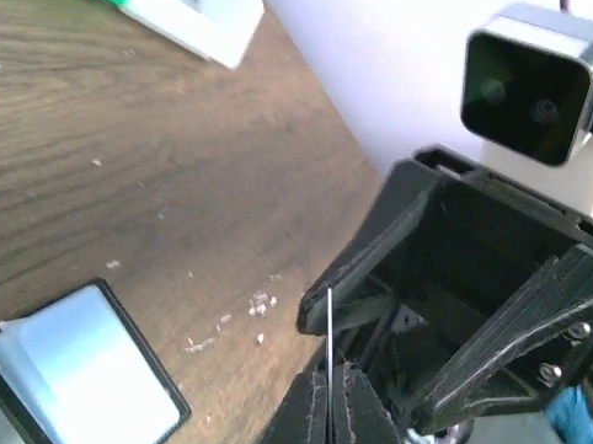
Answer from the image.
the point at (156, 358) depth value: 0.31 m
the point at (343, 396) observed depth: 0.08 m
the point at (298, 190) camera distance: 0.53 m
